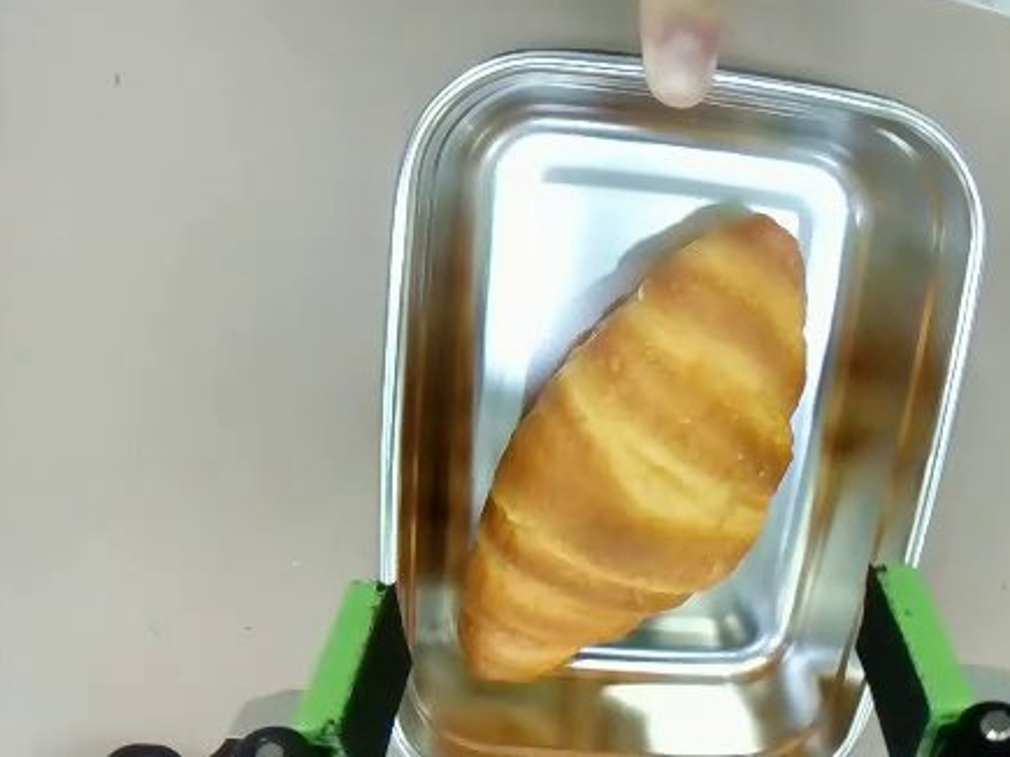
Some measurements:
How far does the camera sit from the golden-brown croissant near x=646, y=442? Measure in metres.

It's about 0.193 metres away.

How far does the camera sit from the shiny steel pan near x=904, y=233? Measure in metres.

It's about 0.201 metres away.

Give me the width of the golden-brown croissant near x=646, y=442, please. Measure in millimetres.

About 67 millimetres.

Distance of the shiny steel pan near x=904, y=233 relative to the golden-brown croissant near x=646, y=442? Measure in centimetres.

I'd say 8.4 centimetres.

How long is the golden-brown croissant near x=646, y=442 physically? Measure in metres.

I make the golden-brown croissant near x=646, y=442 about 0.143 metres.

